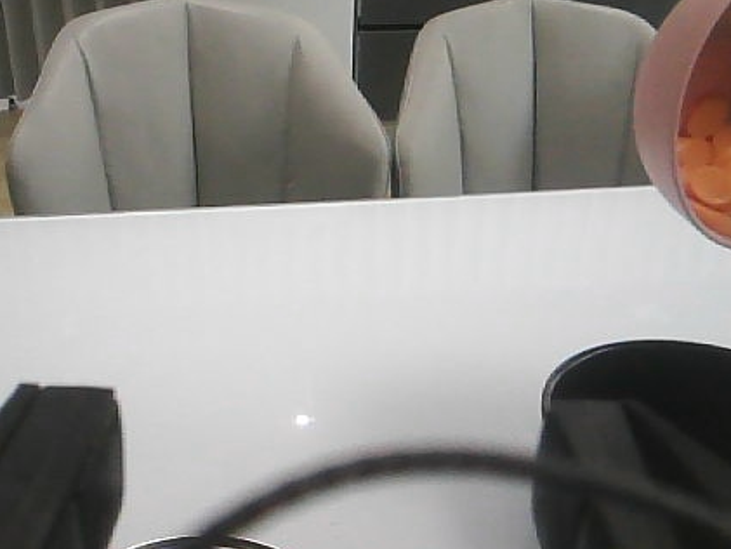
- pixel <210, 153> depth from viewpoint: 114.0 centimeters.
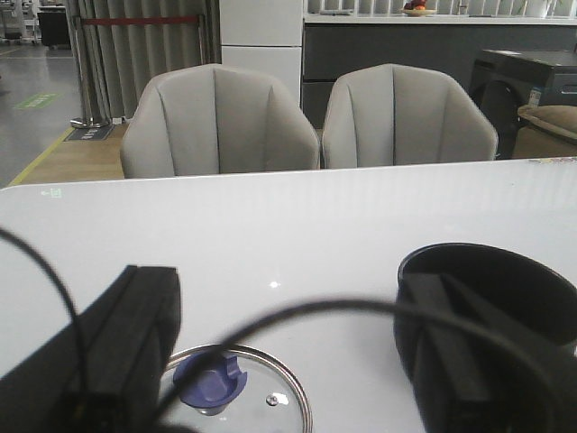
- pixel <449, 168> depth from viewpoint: 96.2 centimeters.
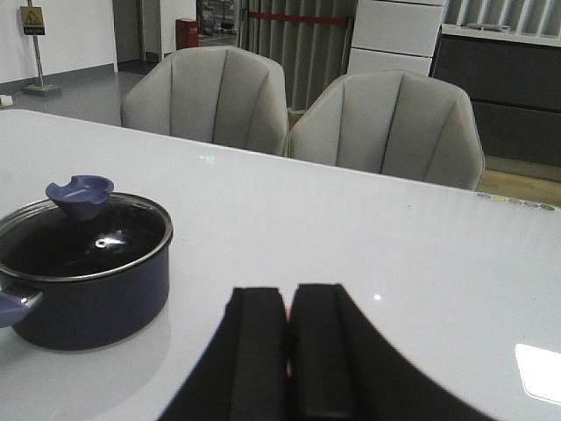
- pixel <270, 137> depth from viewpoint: 111.7 centimeters.
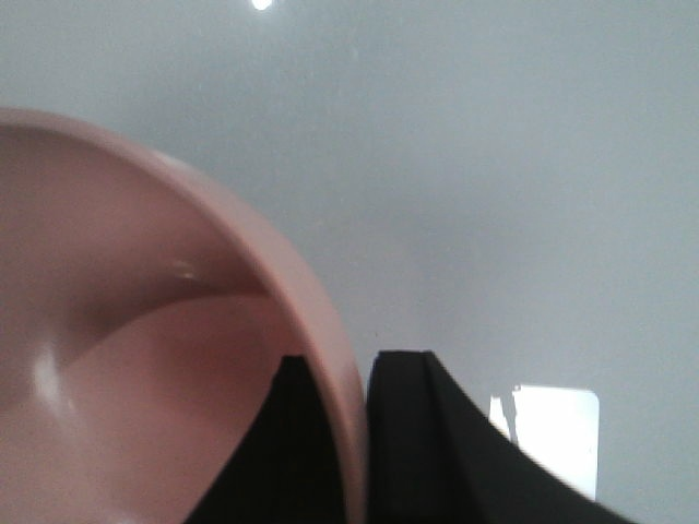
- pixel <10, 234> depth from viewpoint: 13.9 centimeters.
